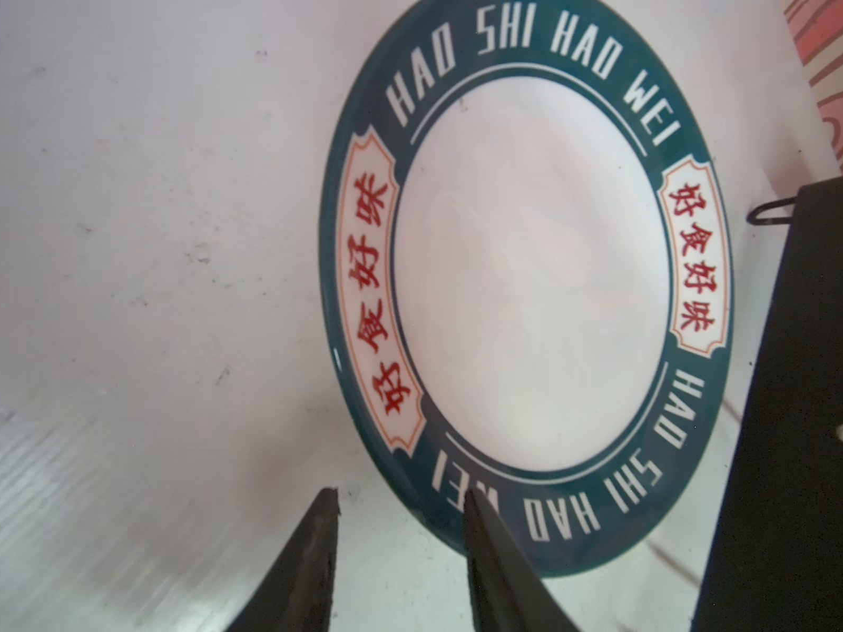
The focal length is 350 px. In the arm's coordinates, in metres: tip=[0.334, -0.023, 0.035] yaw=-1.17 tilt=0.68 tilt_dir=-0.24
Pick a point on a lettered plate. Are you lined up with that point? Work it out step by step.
Lettered plate: pixel (527, 285)
Going straight down, the gripper lands at: (364, 480)
Error right in the picture ≈ 0.070 m
Error up in the picture ≈ 0.064 m
Picture right, in the arm's axes = (cos(yaw), sin(yaw)) = (cos(-1.17), sin(-1.17)) = (0.390, -0.921)
Picture up, in the arm's axes = (-sin(yaw), cos(yaw)) = (0.921, 0.390)
Move = error right × picture right + error up × picture up = 0.070 × (0.390, -0.921) + 0.064 × (0.921, 0.390) = (0.086, -0.040) m
Goal = tip + move = (0.334, -0.023) + (0.086, -0.040) = (0.420, -0.063) m
Distance to move = √(0.086² + (-0.040)²) = 0.095 m
Lined up (within 0.02 m)? 0.095 ≥ 0.02, so no
